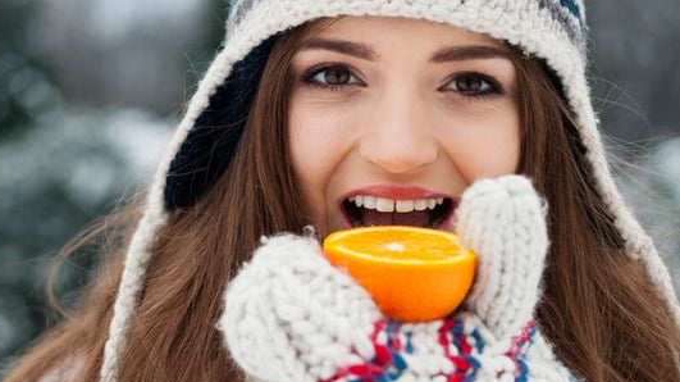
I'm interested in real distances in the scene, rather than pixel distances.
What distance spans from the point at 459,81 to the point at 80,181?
135 inches

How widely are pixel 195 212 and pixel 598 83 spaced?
407cm

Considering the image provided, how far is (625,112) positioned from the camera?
537cm

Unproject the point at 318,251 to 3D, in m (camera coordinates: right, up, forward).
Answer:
(-0.03, -0.09, 1.08)

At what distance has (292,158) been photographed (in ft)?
4.76

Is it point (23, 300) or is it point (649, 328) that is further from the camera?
point (23, 300)

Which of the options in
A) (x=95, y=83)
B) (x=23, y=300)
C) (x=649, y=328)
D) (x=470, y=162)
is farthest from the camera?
(x=95, y=83)

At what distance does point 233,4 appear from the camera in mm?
1539

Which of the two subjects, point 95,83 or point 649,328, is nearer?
point 649,328

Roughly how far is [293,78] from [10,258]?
3.52 m

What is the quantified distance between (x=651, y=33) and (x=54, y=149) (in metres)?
4.16

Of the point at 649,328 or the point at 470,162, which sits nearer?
the point at 470,162

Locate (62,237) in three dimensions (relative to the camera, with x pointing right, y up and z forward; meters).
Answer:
(-1.66, -0.28, 4.32)

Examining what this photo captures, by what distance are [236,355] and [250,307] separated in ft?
0.25

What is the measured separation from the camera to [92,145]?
4463 mm

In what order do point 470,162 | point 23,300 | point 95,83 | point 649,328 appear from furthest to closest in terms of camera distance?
point 95,83
point 23,300
point 649,328
point 470,162

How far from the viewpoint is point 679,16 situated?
548cm

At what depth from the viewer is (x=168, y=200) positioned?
162cm

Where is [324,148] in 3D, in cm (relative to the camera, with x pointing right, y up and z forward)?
(-3, 8, 140)

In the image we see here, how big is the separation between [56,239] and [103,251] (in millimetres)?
2392

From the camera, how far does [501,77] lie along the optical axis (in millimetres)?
1404

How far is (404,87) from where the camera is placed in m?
1.34

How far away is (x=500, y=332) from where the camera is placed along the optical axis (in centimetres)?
108
